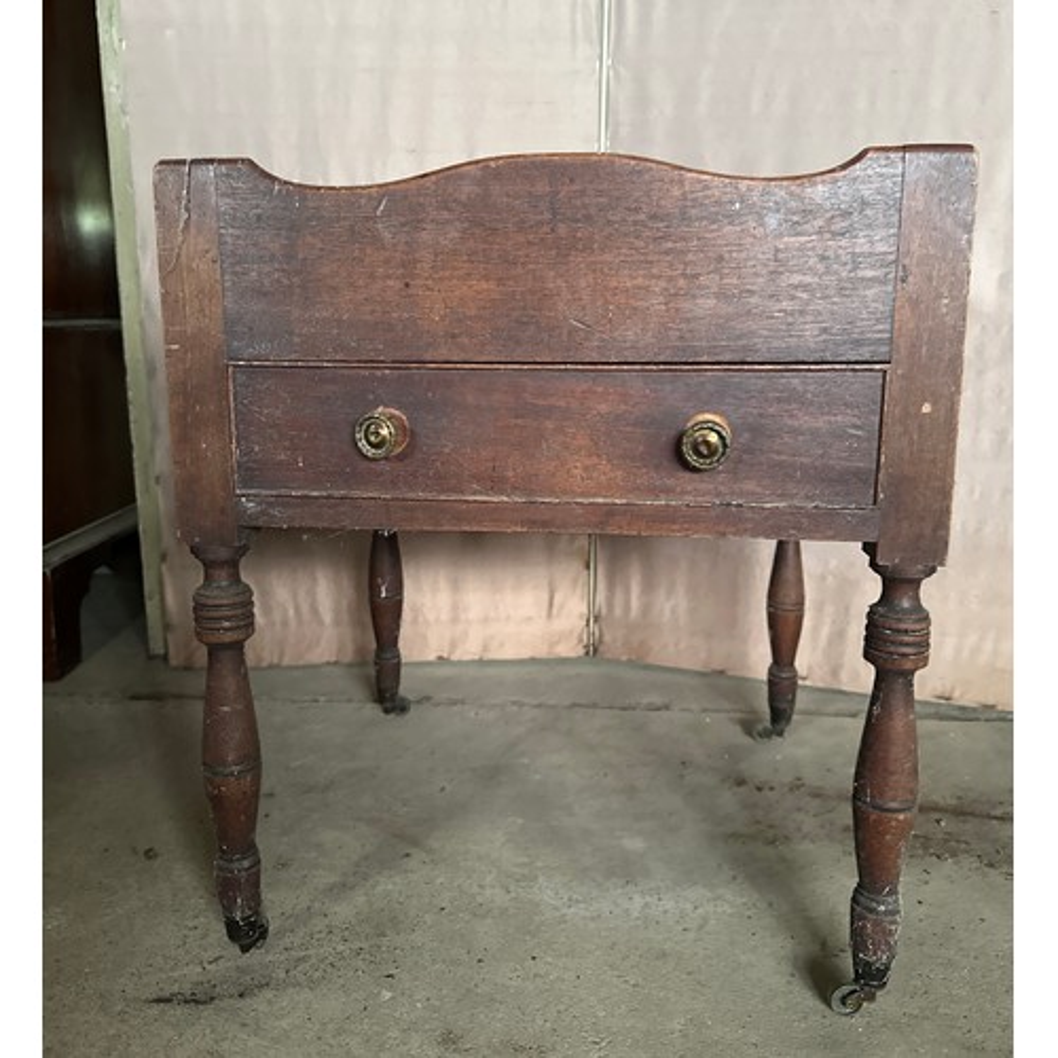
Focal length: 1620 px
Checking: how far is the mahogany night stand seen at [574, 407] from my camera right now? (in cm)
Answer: About 106.6 cm.
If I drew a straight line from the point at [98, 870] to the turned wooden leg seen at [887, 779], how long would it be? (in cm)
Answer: About 62.9 cm.
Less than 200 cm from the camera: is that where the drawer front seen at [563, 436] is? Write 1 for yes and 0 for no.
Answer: 1
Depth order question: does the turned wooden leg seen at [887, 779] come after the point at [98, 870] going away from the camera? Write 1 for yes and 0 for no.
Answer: 0
